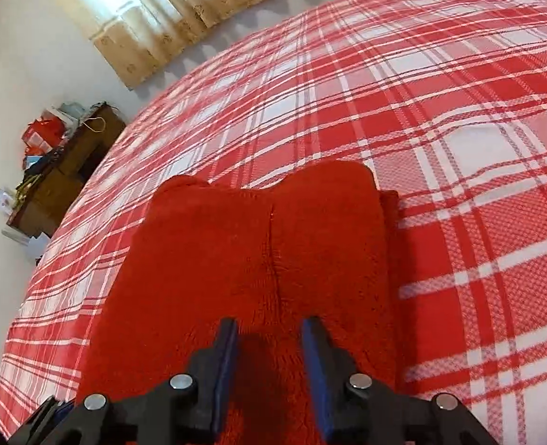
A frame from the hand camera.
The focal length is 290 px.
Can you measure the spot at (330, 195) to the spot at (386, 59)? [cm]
22.5 centimetres
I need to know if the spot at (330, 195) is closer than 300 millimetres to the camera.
Yes
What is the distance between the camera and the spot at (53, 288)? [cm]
41.8 centimetres
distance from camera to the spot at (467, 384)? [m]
0.080 metres
